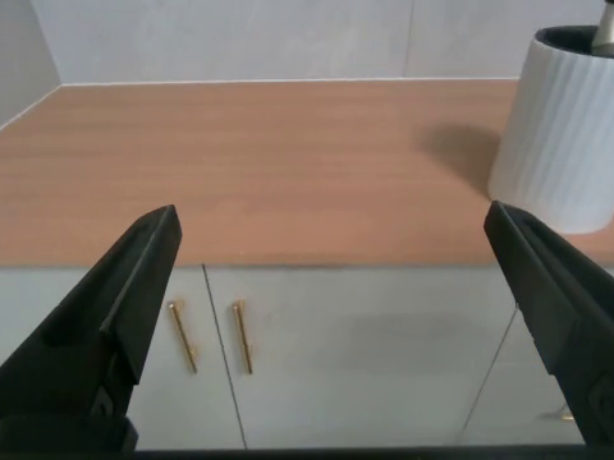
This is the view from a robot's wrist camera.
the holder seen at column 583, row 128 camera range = 0.429 m
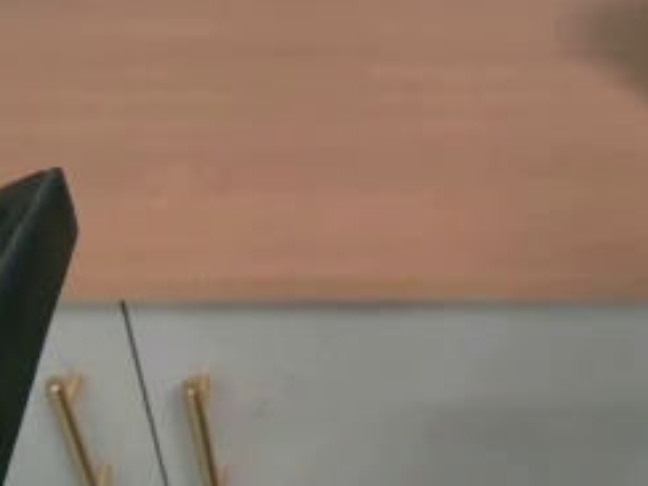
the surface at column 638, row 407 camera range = 0.546 m
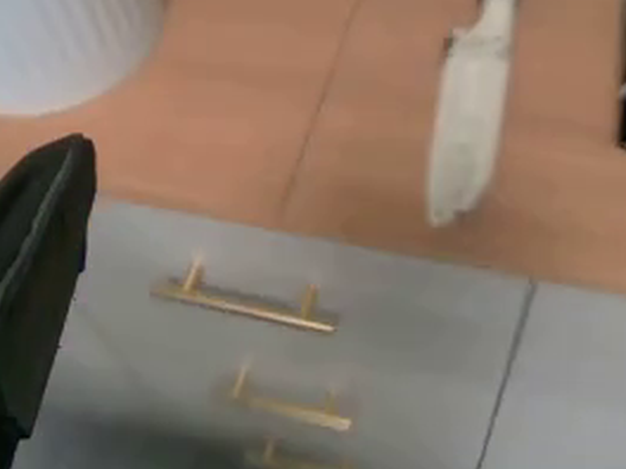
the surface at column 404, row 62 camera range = 0.521 m
